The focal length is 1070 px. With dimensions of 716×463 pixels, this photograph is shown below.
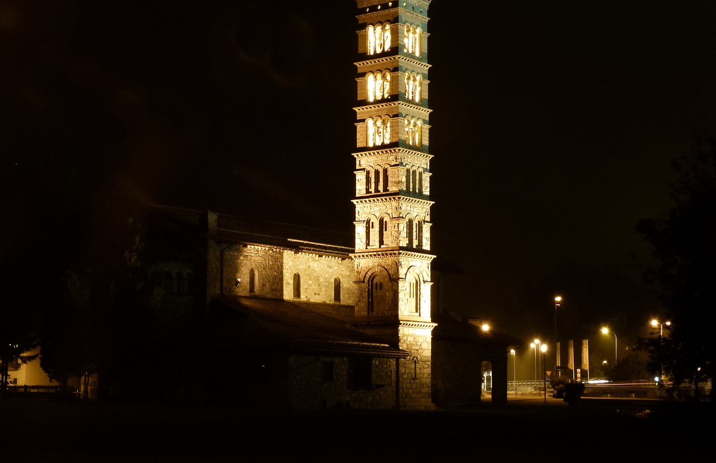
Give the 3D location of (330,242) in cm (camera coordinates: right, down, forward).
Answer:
(-179, 69, 7007)

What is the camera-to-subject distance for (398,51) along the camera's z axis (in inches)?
2499

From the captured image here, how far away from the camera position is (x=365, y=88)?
213 feet

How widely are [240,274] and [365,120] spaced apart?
40.4ft

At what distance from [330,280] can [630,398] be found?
2672 cm

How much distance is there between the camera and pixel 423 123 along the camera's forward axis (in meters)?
65.4

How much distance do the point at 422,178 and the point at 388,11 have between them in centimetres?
1024

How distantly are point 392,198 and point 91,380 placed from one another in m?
19.9

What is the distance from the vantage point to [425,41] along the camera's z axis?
65.8 meters

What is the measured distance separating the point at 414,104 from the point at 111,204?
64.6 feet

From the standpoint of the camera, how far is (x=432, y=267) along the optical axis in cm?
7582

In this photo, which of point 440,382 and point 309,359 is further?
point 440,382

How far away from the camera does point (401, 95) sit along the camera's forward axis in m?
63.6

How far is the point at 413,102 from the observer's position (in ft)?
212

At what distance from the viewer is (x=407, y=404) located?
6077 centimetres

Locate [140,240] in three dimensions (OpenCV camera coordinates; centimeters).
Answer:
(-1126, 46, 5510)

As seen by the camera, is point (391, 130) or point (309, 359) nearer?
point (309, 359)

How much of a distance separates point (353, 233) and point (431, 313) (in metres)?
9.70

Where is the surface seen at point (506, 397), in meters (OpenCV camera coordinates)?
(9.95, 11.12, 72.02)

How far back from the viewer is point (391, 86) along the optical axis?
210ft
